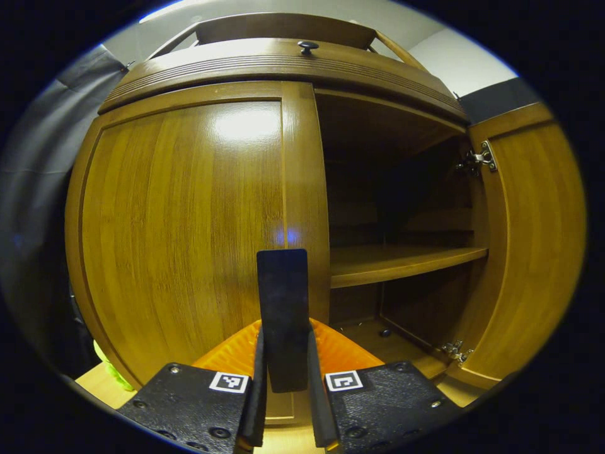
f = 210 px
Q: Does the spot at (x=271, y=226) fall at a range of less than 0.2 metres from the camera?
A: yes
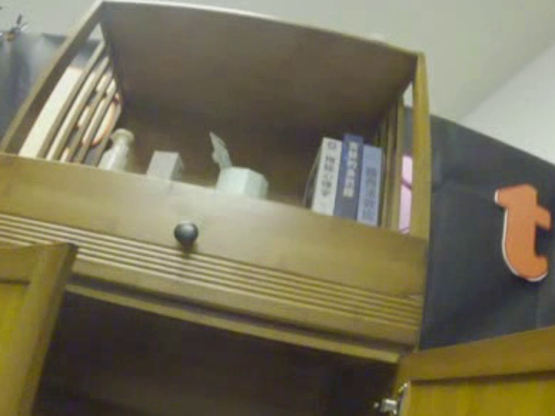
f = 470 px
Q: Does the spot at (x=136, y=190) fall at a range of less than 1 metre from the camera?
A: yes
